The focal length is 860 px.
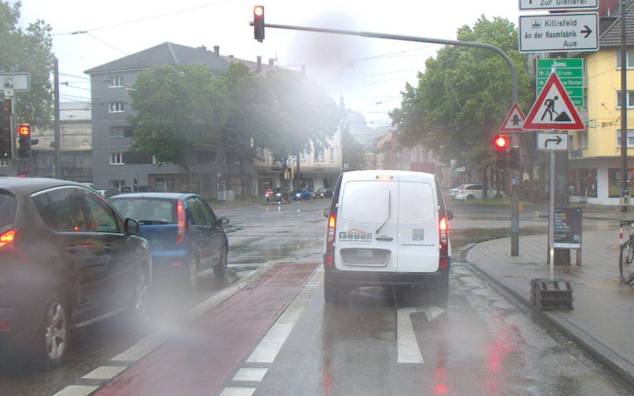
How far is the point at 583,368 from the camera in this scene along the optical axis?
7.52m

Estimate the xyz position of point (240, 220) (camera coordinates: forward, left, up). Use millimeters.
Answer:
(13185, 1145, -323)

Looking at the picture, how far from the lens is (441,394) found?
11137mm

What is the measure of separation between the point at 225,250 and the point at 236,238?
2.36 metres

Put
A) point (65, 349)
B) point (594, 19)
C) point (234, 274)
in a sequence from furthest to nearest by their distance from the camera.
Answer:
point (594, 19) → point (234, 274) → point (65, 349)

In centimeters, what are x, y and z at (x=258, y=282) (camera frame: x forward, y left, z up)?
(1336, 89, -124)

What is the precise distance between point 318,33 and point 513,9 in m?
5.67

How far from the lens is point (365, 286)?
11351mm

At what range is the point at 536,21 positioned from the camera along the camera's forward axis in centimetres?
1863

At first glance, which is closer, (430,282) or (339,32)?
(430,282)

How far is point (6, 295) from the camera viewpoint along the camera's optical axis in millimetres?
6954

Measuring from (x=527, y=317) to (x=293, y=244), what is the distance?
3165mm

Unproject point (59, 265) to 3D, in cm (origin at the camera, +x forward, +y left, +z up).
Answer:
(745, 215, -54)

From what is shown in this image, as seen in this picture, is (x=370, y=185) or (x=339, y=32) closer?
(x=370, y=185)

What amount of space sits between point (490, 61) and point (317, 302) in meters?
9.46

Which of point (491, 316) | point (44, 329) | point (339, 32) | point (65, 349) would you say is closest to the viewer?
point (44, 329)

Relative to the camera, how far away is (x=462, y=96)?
62.8ft

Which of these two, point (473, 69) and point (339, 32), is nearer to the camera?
point (473, 69)

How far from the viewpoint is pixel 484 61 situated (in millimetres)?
18946

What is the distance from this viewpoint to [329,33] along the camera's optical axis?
22425 millimetres

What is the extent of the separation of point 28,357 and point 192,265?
20.2 feet

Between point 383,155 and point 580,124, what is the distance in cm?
260

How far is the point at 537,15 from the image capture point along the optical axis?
61.0 feet
